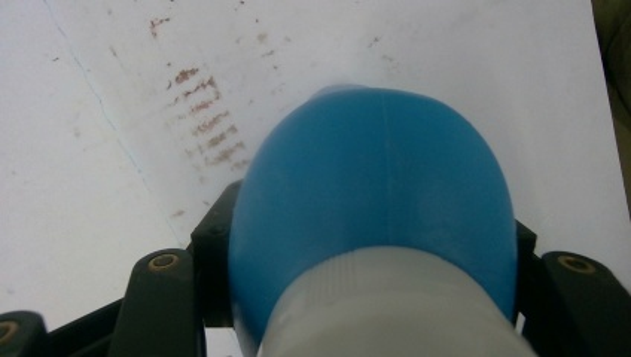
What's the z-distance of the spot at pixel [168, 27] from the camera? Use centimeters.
Approximately 20.3 centimeters.
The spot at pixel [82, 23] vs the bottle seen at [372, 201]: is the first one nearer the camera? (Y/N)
N
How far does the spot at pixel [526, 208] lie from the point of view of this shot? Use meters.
It's about 0.223 meters away.
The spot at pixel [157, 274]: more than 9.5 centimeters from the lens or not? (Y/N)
N
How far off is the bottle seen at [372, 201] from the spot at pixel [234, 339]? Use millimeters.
240 millimeters
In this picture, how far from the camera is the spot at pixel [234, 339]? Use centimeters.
It's 25.8 centimeters away.
